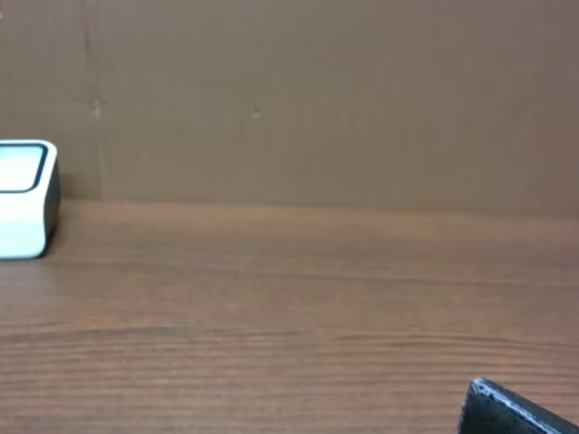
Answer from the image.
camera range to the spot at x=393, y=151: 63.0 cm.
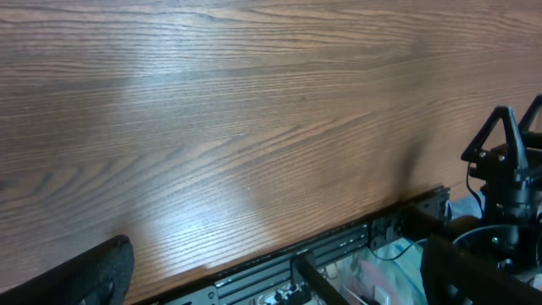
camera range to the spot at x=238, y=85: 36.9 cm.
